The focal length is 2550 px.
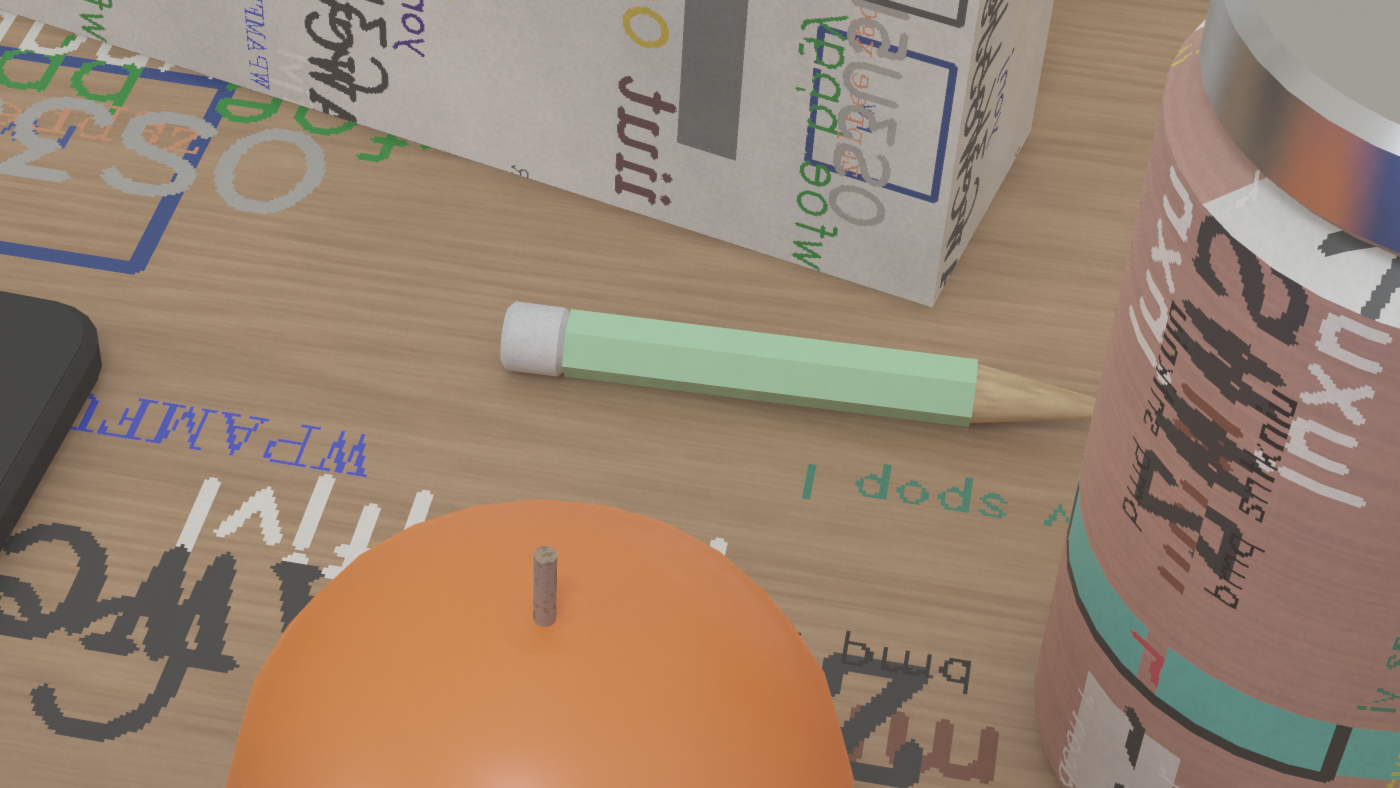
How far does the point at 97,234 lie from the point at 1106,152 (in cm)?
17.3

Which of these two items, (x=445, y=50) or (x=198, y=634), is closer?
(x=198, y=634)

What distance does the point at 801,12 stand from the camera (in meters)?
0.387

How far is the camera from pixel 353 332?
40.5cm

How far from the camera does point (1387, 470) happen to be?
0.885 ft

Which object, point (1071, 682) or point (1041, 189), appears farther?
point (1041, 189)

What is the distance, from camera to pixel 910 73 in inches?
15.21

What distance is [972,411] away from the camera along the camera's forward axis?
0.390 m

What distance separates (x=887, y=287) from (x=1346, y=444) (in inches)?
6.00

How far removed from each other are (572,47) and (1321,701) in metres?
0.173

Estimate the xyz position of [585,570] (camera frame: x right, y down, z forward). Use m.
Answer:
(-0.013, 0.019, 0.282)

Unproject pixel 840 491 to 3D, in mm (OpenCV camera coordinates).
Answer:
(21, 15, 385)

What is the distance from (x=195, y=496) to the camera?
0.377 meters

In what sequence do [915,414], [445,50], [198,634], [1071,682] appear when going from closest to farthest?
1. [1071,682]
2. [198,634]
3. [915,414]
4. [445,50]

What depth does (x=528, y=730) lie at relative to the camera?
0.875ft

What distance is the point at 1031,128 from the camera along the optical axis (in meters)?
0.452

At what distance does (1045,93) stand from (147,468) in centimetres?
17.7

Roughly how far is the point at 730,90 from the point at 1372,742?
0.155 meters

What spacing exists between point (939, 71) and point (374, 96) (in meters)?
0.105

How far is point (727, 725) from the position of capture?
0.274 meters

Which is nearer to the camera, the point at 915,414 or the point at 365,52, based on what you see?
the point at 915,414

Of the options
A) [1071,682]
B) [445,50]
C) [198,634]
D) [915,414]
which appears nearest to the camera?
[1071,682]

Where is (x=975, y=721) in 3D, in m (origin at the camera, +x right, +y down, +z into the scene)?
(0.038, 0.045, 0.354)
